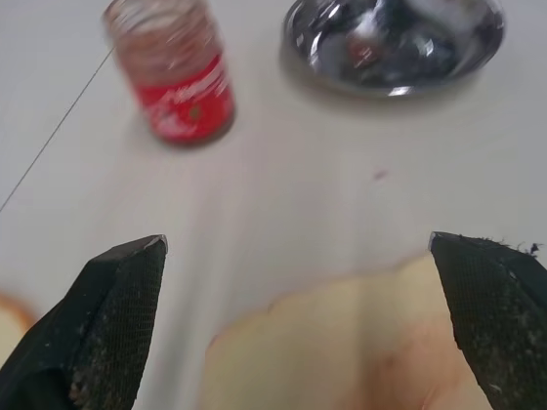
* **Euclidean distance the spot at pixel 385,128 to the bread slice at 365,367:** 5.6 inches
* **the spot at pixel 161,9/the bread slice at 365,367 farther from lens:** the spot at pixel 161,9
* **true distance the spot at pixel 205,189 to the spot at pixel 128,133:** 3.1 inches
